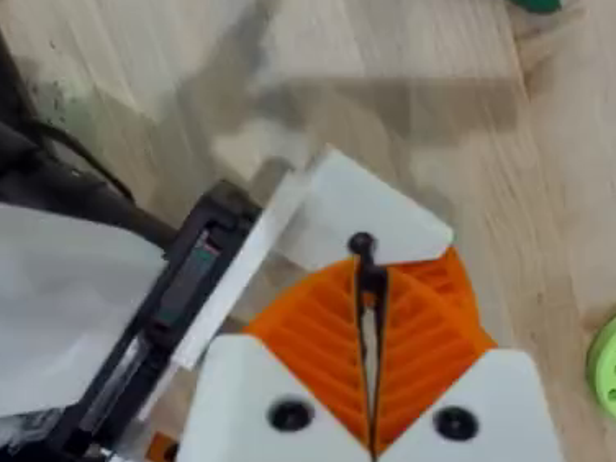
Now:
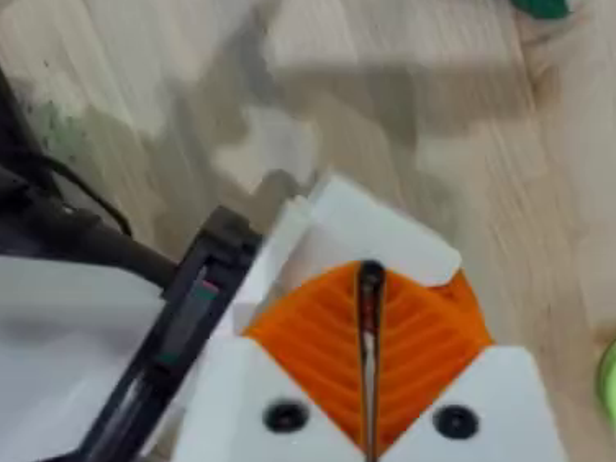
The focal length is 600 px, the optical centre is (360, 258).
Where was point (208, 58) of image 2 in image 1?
[212, 44]
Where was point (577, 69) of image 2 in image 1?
[568, 62]
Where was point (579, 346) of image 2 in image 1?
[568, 333]
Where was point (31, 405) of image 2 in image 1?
[47, 347]
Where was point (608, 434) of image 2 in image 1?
[597, 419]
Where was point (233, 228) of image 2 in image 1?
[233, 197]
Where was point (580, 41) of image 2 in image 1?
[572, 35]
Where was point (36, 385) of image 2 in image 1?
[52, 328]
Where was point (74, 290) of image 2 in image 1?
[89, 239]
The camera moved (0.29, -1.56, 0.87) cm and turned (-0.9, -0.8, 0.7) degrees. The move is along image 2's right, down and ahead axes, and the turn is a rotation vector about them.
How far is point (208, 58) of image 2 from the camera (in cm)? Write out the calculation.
Same point in image 1: (212, 44)
Lens distortion: small
With the camera's turn undone = (212, 44) rotated by (0.9, 0.8, -0.7) degrees = (217, 36)
Disparity in y = 36 − 58 = -22 px
Pixels from centre = 36 − 258 = -222 px
Depth = (focal length × move down − pixels from centre × move ahead) / disparity = (600 × (-1.56) − (-222) × 0.87) / (-22) = (-936 − (-193.14)) / (-22) = -742.86 / (-22) = 33.8 cm
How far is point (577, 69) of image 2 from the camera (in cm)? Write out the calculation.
Same point in image 1: (568, 62)
Lens distortion: small
With the camera's turn undone = (568, 62) rotated by (0.9, 0.8, -0.7) degrees = (576, 48)
Disparity in y = 48 − 69 = -21 px
Pixels from centre = 48 − 258 = -210 px
Depth = (focal length × move down − pixels from centre × move ahead) / disparity = (600 × (-1.56) − (-210) × 0.87) / (-21) = (-936 − (-182.7)) / (-21) = -753.3 / (-21) = 35.9 cm
